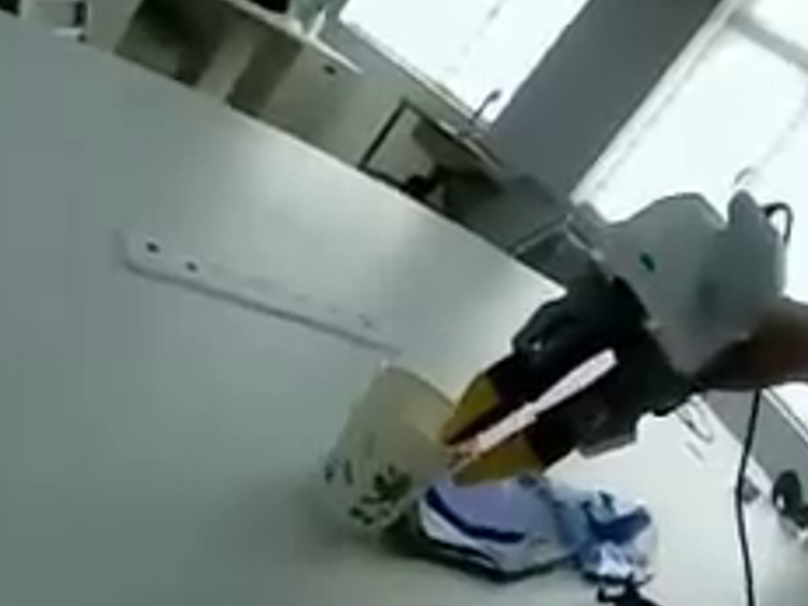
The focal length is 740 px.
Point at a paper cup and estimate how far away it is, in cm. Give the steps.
Pixel: (393, 453)
Edges: (356, 527), (428, 383)
Apparent size = √((428 − 356)² + (527 − 383)²) = 161 px
Real size ≈ 9.0 cm
Depth = focal length × real size / apparent size = 740 × 9.0 / 161 = 41.4 cm
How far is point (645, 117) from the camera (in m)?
2.728
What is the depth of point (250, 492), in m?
0.393
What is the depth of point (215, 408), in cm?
43.5
